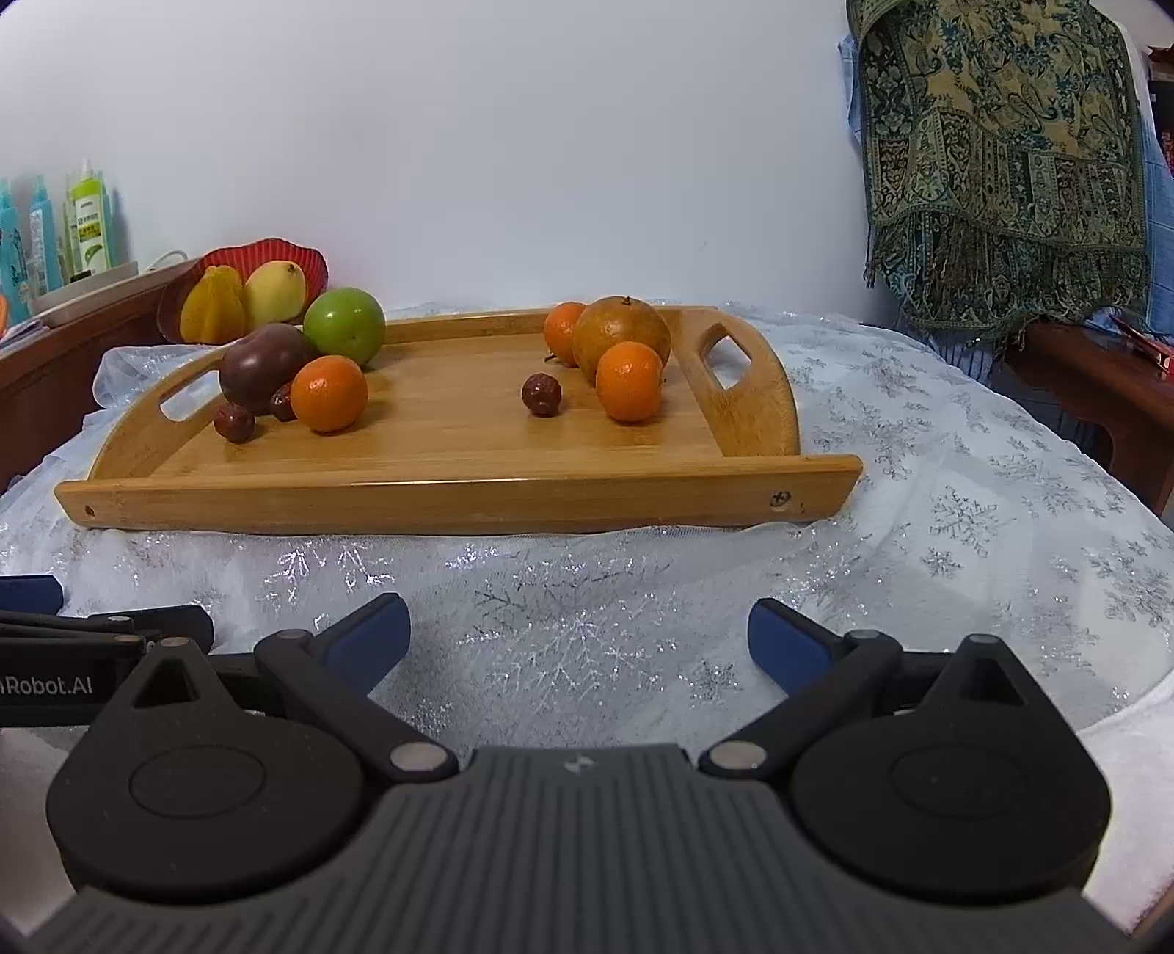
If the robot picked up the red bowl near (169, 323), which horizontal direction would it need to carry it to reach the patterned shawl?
right
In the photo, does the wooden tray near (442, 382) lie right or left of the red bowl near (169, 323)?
right
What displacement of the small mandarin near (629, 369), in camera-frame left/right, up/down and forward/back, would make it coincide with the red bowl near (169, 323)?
left: 49.1 cm, then up: 12.1 cm, then forward: 23.4 cm
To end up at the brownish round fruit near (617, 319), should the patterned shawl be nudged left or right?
left
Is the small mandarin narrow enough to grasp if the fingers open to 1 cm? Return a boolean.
false
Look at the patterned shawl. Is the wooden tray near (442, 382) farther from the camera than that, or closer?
closer
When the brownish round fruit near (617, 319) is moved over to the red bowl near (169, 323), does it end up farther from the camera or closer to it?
farther
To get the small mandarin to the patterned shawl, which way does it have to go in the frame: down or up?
up
